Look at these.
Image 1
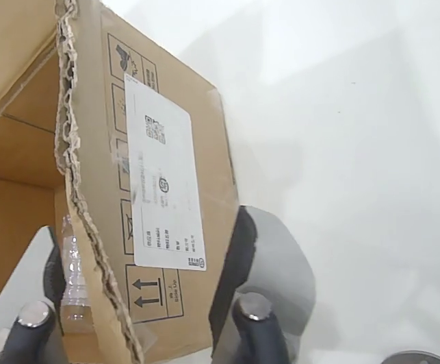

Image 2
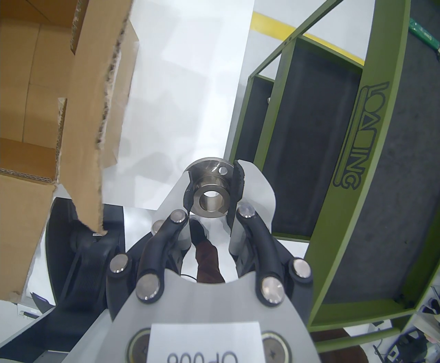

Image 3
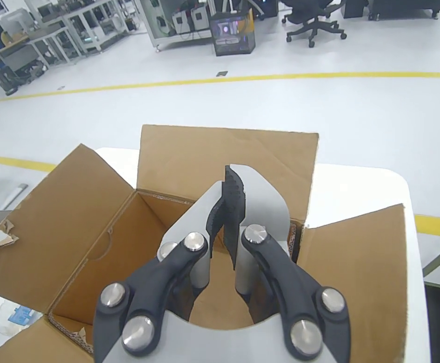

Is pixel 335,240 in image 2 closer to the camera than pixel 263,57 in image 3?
Yep
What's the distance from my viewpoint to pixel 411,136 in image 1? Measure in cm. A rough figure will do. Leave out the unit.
26
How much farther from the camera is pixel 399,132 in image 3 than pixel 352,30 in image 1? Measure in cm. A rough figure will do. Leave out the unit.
105
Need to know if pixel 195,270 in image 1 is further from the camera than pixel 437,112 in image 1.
Nope
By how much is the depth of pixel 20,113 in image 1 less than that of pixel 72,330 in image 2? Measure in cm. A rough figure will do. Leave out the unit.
22
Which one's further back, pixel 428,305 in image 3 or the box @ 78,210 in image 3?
pixel 428,305 in image 3
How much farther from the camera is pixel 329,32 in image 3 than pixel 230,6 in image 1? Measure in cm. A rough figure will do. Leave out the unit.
220
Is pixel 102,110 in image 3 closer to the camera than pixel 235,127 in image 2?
Nope
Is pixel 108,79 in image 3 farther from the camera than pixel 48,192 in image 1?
Yep
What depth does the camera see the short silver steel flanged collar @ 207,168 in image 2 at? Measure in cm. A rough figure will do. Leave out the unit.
13
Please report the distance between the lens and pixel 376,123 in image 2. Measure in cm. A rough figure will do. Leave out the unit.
21
